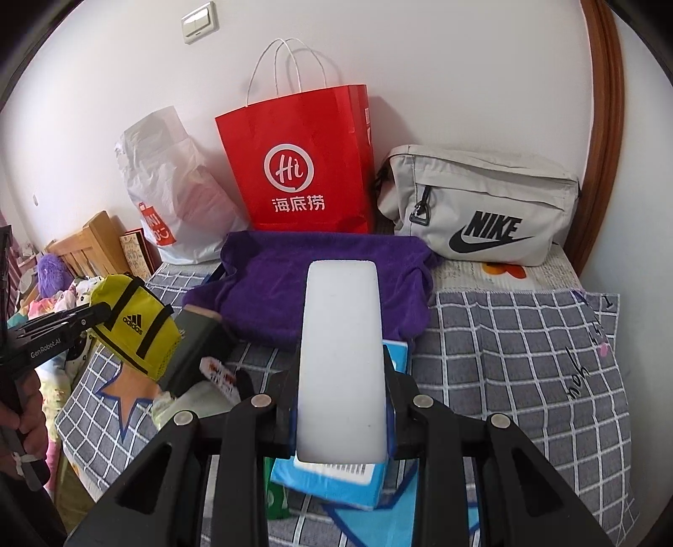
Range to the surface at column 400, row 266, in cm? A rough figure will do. 38
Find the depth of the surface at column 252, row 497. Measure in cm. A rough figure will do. 4
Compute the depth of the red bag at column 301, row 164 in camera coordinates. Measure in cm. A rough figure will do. 37
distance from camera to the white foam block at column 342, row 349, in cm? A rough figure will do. 9
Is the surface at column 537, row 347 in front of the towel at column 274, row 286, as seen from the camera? yes
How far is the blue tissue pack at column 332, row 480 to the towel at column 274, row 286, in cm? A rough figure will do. 31
